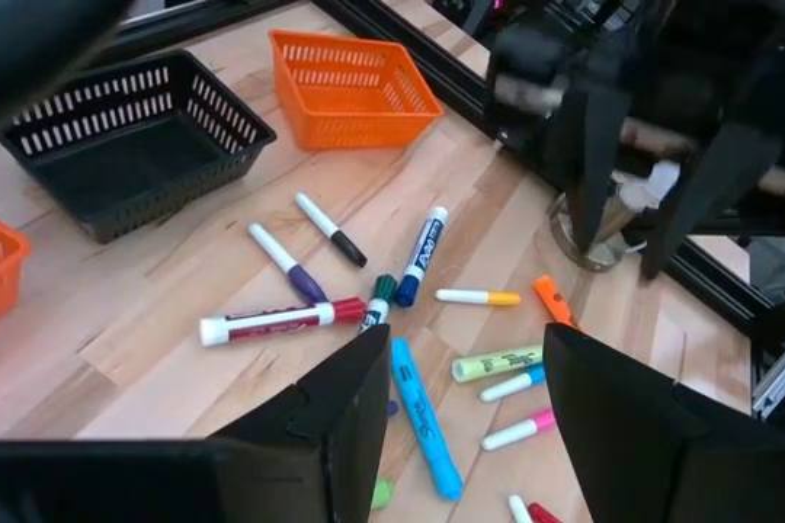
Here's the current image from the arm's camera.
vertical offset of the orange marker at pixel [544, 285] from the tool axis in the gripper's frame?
For the arm to point straight at the orange marker at pixel [544, 285], its up/down shift in the tool frame is 12.7 centimetres down.
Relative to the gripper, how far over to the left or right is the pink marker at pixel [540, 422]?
For the pink marker at pixel [540, 422]: 8.1 centimetres right.
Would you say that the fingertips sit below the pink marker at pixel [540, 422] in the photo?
Nope.
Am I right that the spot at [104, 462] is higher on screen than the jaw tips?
Nope.
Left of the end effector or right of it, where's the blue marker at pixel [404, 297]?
Confirmed: left.
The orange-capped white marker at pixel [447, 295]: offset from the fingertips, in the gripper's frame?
The hand-frame displacement from the fingertips to the orange-capped white marker at pixel [447, 295] is 0.5 centimetres right, 11.5 centimetres down and 29.5 centimetres forward.
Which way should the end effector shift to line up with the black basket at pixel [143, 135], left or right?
I'd say left.
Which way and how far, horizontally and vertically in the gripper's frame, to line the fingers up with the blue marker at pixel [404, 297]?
The alignment correction needed for the blue marker at pixel [404, 297] in the gripper frame is 3.2 centimetres left and 10.5 centimetres down.
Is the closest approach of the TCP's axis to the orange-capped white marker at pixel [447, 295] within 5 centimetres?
Nope.
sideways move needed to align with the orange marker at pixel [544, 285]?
It comes to 10.6 centimetres right.
